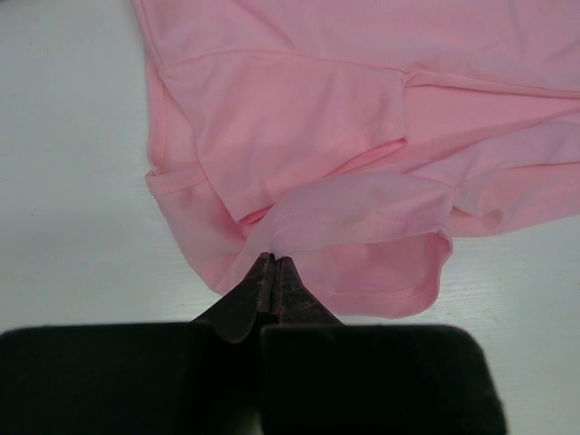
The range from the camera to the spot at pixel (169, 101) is 0.261 m.
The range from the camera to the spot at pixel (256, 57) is 0.258 m.
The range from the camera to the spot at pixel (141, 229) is 0.267 m.
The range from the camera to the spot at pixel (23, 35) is 0.257 m.
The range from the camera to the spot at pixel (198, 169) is 0.262 m.
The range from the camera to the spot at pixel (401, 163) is 0.260 m.
